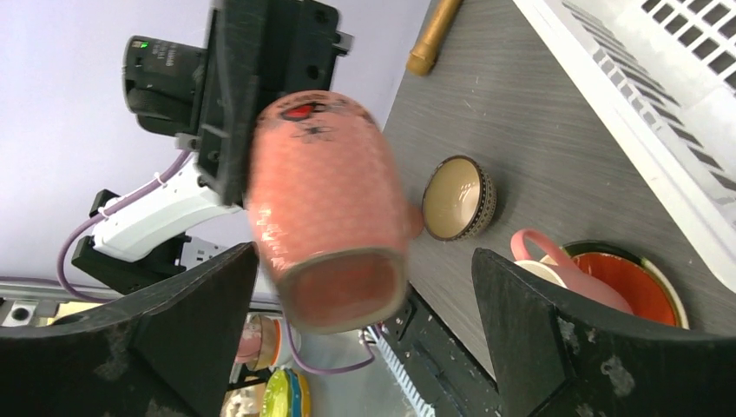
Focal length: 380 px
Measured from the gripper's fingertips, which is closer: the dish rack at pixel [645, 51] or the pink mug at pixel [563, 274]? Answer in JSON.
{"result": "pink mug"}
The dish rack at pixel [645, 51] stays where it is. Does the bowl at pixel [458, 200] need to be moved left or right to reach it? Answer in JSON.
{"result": "right"}
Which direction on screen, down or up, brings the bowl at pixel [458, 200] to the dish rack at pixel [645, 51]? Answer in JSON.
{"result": "up"}
